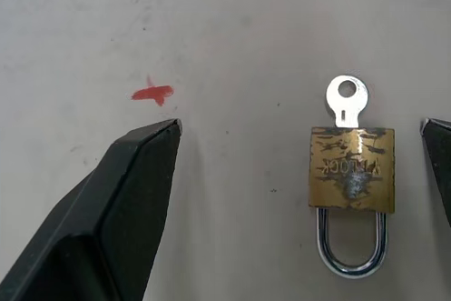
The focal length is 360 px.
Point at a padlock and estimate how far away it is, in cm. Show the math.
Location: (350, 157)
Endpoints: (352, 76), (352, 278)
Size in the image = 278 - 76 = 202 px
Actual size: about 5.5 cm
Distance from the camera = focal length * actual size / size in the image = 360 * 5.5 / 202 = 9.8 cm
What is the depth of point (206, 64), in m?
0.117
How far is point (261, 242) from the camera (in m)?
0.100
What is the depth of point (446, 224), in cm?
9.1
